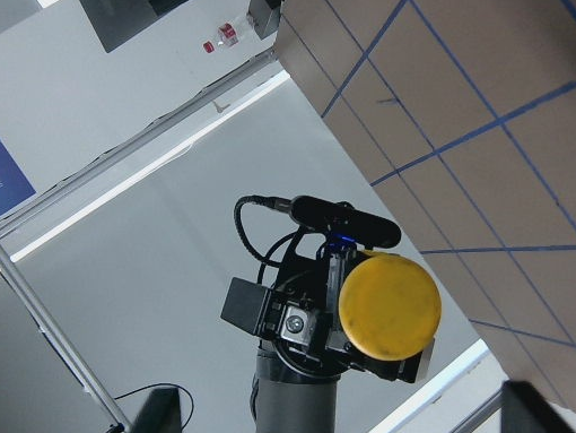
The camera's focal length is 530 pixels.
**Question:** Please tell me the depth of the point at (200, 185) as seen from the camera. In feet, please.
**Answer:** 8.8

**Question:** Please tell me the depth of the point at (68, 144) as seen from the camera. In feet, please.
**Answer:** 8.9

**Question:** Please tell me the depth of the point at (498, 327) as seen from the camera. In feet, please.
**Answer:** 4.4

